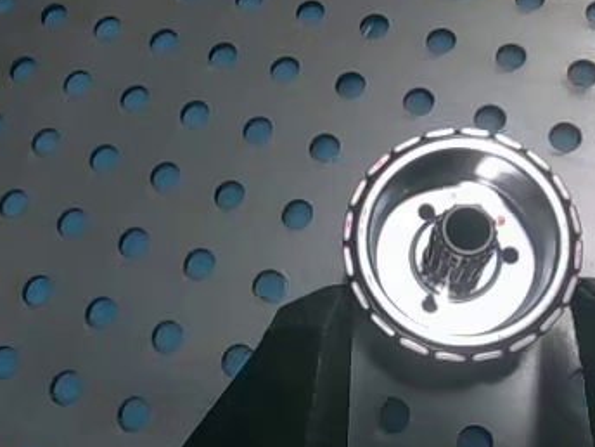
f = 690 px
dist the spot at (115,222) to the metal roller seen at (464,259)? Approximately 7.0 cm.
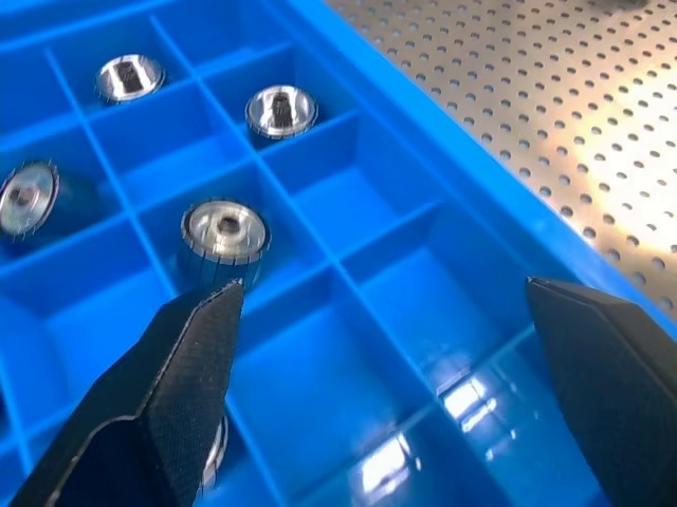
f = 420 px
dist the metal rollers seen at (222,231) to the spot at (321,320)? Approximately 5.2 cm.
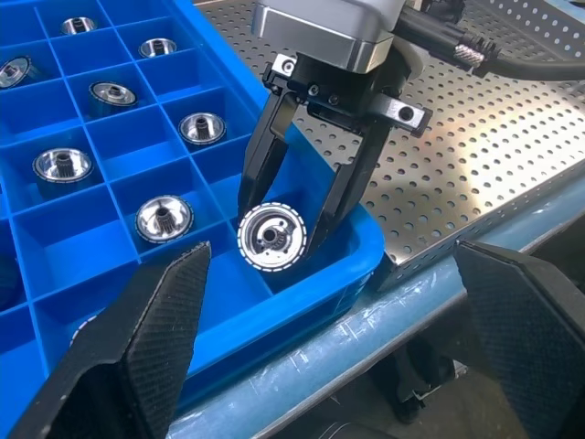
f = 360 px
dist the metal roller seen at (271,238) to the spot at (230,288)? Approximately 5.4 cm.
